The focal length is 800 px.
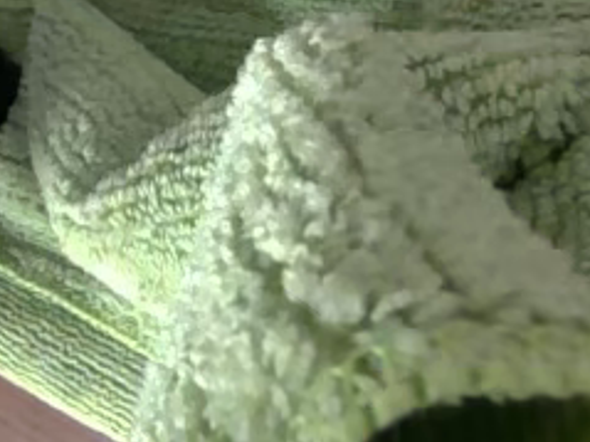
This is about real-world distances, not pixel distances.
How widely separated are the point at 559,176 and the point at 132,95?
9.1cm

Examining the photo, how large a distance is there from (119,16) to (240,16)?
31 millimetres

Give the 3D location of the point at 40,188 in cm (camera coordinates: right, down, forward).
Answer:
(-6.1, -0.8, 18.6)

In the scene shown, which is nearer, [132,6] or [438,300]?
[438,300]

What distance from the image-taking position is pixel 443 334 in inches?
2.63

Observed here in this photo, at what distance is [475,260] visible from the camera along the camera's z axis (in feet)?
0.237

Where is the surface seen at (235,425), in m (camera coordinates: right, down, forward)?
(-0.005, 0.018, 0.070)

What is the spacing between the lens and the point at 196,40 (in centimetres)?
17.1

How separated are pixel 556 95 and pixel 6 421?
165 mm

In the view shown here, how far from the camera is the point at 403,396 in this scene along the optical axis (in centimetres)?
6.6

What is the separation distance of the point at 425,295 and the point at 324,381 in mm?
11

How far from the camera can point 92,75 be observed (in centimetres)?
17.0

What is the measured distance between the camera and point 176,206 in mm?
143

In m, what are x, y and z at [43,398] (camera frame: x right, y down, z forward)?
(-0.063, 0.044, 0.196)

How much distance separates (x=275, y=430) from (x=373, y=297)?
0.046 ft

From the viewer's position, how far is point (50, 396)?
19.4cm

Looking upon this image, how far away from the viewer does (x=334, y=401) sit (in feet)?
0.218

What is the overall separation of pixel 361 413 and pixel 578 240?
0.173ft

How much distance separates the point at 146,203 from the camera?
0.487 ft

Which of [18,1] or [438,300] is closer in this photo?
[438,300]
